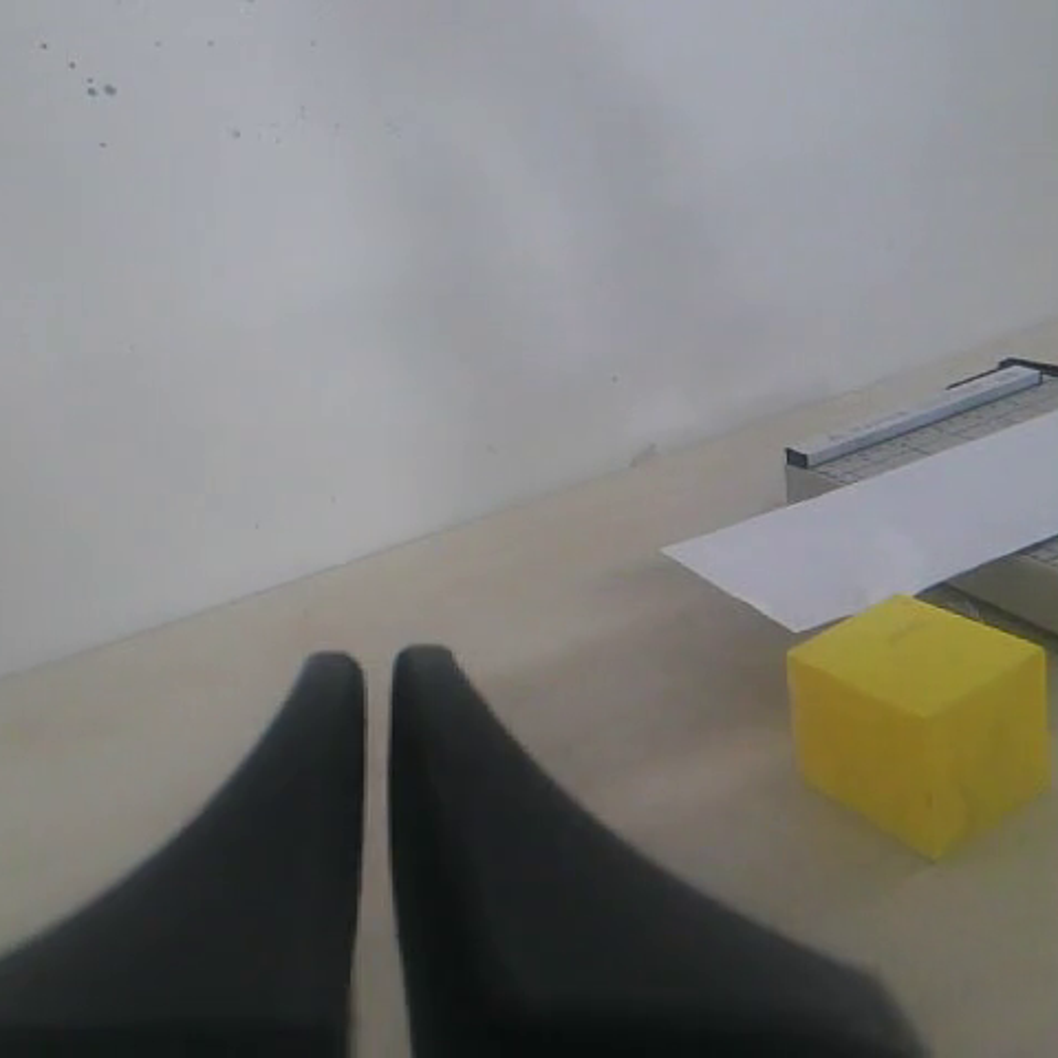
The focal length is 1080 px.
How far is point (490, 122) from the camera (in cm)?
65.6
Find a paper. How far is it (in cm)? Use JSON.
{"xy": [911, 519], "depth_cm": 51.4}
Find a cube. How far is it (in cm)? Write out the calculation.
Position in the image: (915, 715)
Edge pixels: (915, 600), (923, 855)
Size in the image = sqrt((923 - 915)^2 + (855 - 600)^2) = 255 px
Physical size: about 9.2 cm
Distance = focal length * physical size / size in the image = 1080 * 9.2 / 255 = 39.0 cm
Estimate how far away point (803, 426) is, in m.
0.765
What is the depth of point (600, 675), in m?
0.532
